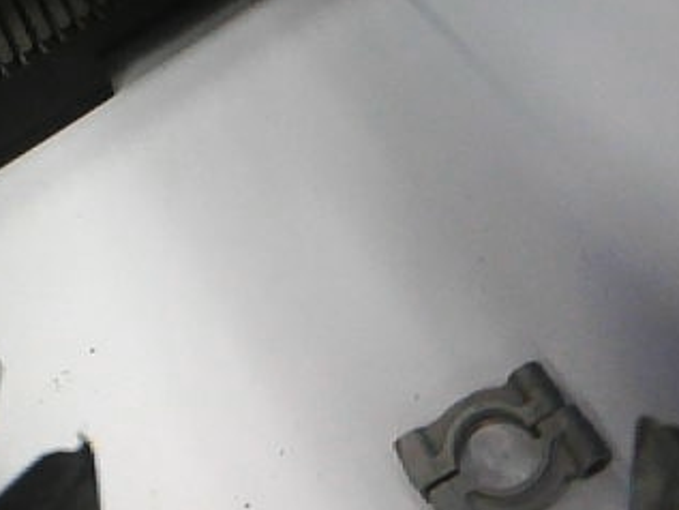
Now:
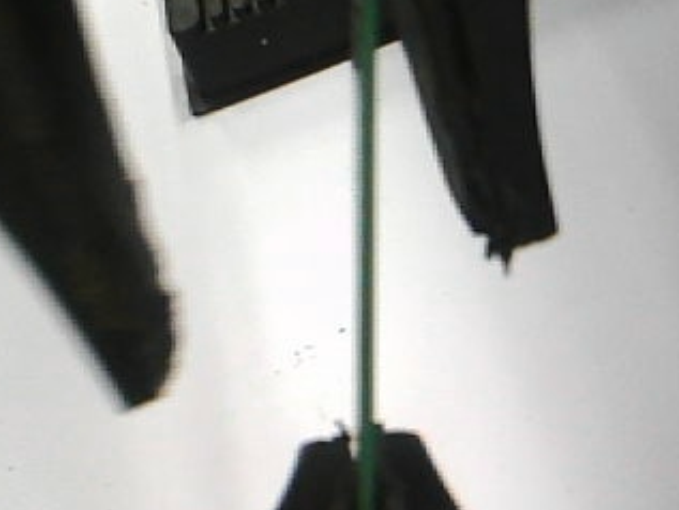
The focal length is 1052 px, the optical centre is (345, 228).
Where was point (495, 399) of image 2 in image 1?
[228, 372]
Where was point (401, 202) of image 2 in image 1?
[128, 233]
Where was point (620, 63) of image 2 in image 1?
[289, 77]
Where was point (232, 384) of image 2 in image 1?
[1, 425]
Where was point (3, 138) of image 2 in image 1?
moved
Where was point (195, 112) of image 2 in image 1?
out of view
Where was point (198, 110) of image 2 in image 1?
out of view
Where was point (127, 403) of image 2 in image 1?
moved
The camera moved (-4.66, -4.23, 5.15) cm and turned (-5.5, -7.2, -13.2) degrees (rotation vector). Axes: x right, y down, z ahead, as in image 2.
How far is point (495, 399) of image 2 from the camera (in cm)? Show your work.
Match in image 1: (228, 372)
Lens distortion: small
Corrected for the turn = (228, 372) rotated by (5.5, 7.2, 13.2) degrees = (342, 255)
Parallax in x = 342 - 495 = -153 px
Pixels from centre = 342 - 345 = -3 px
Depth = (focal length · move right - pixels from centre · move ahead) / parallax = (1052 · (-4.66) - (-3) · 5.15) / (-153) = (-4902.32 - (-15.45)) / (-153) = -4886.87 / (-153) = 31.9 cm
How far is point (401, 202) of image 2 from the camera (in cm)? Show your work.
Match in image 1: (128, 233)
Lens distortion: small
Corrected for the turn = (128, 233) rotated by (5.5, 7.2, 13.2) degrees = (277, 99)
Parallax in x = 277 - 401 = -124 px
Pixels from centre = 277 - 345 = -68 px
Depth = (focal length · move right - pixels from centre · move ahead) / parallax = (1052 · (-4.66) - (-68) · 5.15) / (-124) = (-4902.32 - (-350.2)) / (-124) = -4552.12 / (-124) = 36.7 cm
